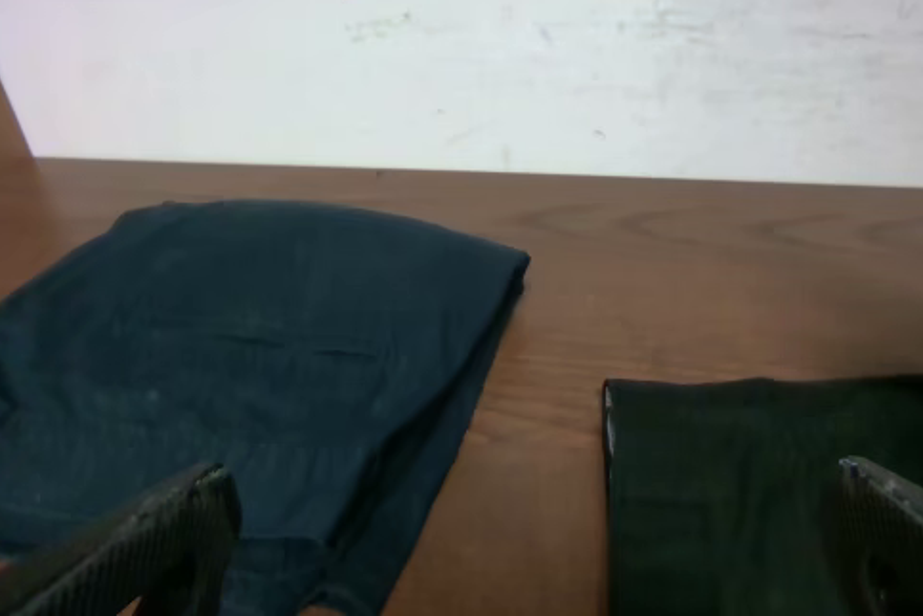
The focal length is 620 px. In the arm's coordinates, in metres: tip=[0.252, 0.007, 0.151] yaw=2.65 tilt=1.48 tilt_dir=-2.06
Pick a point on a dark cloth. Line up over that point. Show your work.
Dark cloth: at (723, 450)
Going straight down, the gripper lands: below the picture
Gap right in the picture ~ 0.097 m
Gap up in the picture ~ 0.151 m
Picture right, in the arm's axes = (cos(yaw), sin(yaw)) = (cos(2.65), sin(2.65)) = (-0.882, 0.472)
Picture up, in the arm's axes = (-sin(yaw), cos(yaw)) = (-0.472, -0.882)
Move = gap right * picture right + gap up * picture up = 0.097 * (-0.882, 0.472) + 0.151 * (-0.472, -0.882) = (-0.157, -0.087) m
Goal = tip + move = (0.252, 0.007) + (-0.157, -0.087) = (0.095, -0.080) m
Distance to move = sqrt((-0.157)**2 + (-0.087)**2) = 0.179 m
Lined up to begin with (within 0.02 m)? 0.179 >= 0.02, so no
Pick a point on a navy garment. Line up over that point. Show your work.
Navy garment: at (258, 337)
Going straight down, the gripper lands: below the picture
Gap right in the picture ~ -0.137 m
Gap up in the picture ~ 0.188 m
Picture right, in the arm's axes = (cos(yaw), sin(yaw)) = (cos(2.65), sin(2.65)) = (-0.882, 0.472)
Picture up, in the arm's axes = (-sin(yaw), cos(yaw)) = (-0.472, -0.882)
Move = gap right * picture right + gap up * picture up = -0.137 * (-0.882, 0.472) + 0.188 * (-0.472, -0.882) = (0.032, -0.230) m
Goal = tip + move = (0.252, 0.007) + (0.032, -0.230) = (0.284, -0.223) m
Distance to move = sqrt(0.032**2 + (-0.230)**2) = 0.232 m
Lined up to begin with (within 0.02 m)? 0.232 >= 0.02, so no
